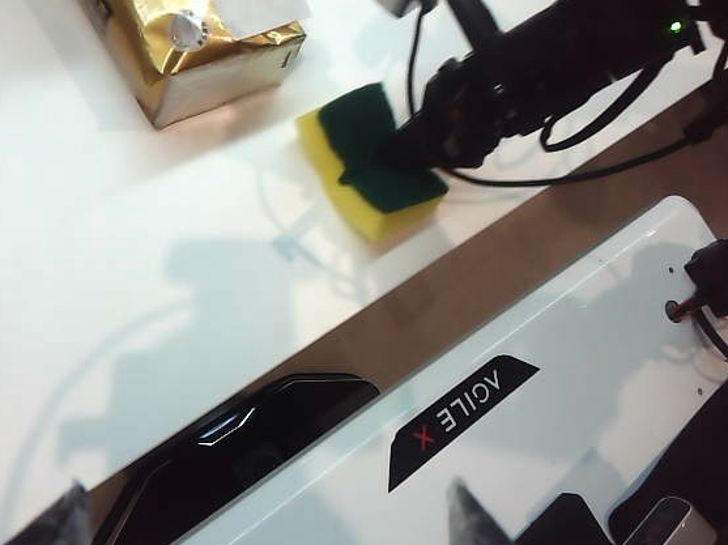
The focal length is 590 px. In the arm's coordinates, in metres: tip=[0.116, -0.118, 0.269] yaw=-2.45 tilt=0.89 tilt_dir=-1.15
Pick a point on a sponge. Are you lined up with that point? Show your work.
Sponge: pixel (357, 119)
Spot straight below the gripper: (155, 486)
Offset right in the picture ≈ 0.106 m
Offset up in the picture ≈ 0.239 m
Picture right, in the arm's axes = (cos(yaw), sin(yaw)) = (cos(-2.45), sin(-2.45)) = (-0.770, -0.638)
Picture up, in the arm's axes = (-sin(yaw), cos(yaw)) = (0.638, -0.770)
Move = offset right × picture right + offset up × picture up = 0.106 × (-0.770, -0.638) + 0.239 × (0.638, -0.770) = (0.071, -0.252) m
New position = tip + move = (0.116, -0.118) + (0.071, -0.252) = (0.187, -0.370) m
Distance to move = √(0.071² + (-0.252)²) = 0.262 m
Lined up (within 0.02 m)? 0.262 ≥ 0.02, so no
